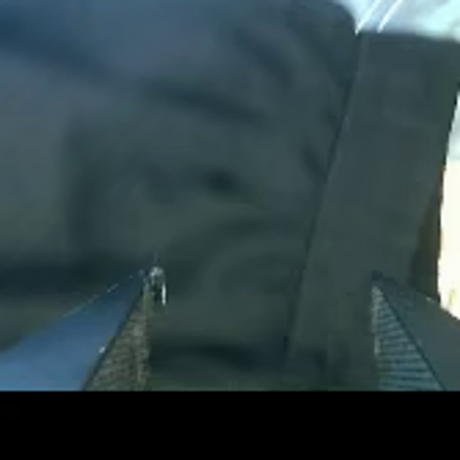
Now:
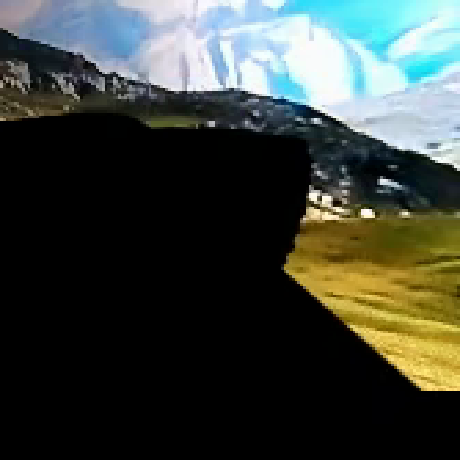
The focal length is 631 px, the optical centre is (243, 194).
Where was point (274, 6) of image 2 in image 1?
out of view
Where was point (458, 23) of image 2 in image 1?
out of view
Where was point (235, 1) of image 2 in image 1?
out of view
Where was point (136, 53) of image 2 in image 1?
out of view
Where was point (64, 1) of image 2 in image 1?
out of view
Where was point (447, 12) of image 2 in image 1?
out of view
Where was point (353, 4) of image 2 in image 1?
out of view
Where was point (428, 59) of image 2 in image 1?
out of view
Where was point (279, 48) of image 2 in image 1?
out of view
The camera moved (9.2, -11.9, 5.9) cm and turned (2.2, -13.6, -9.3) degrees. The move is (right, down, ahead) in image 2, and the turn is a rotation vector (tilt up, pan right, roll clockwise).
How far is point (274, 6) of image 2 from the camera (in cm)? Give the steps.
In image 1: out of view, so can't triangulate
Depth ≈ 26.4 cm
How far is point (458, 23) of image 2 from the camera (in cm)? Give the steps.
In image 1: out of view, so can't triangulate
Depth ≈ 23.6 cm
